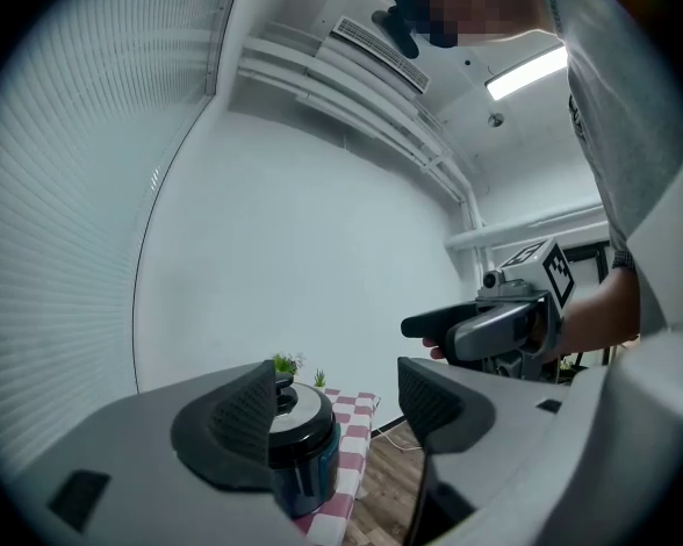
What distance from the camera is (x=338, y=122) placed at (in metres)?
1.516

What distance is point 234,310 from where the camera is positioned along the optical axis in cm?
85.2

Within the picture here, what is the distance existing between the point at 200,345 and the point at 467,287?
121.40 inches

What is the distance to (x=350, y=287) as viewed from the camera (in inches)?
50.06

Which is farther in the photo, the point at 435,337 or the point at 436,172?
the point at 436,172

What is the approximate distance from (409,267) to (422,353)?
909 millimetres

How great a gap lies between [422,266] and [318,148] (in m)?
1.554

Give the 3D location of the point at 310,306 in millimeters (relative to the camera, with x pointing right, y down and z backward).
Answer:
(-196, 211, -1091)

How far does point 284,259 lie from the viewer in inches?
41.14

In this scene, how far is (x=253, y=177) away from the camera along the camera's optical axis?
3.296ft

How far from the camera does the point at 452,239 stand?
84.62 inches

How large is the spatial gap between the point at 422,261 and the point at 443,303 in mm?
644

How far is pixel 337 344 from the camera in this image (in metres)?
1.149

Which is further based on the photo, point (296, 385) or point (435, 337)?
point (296, 385)

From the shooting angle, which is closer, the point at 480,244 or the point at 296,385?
the point at 296,385

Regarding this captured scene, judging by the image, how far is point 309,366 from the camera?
1021mm

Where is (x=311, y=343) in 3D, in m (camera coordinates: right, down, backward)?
(-0.188, 0.448, -1.056)

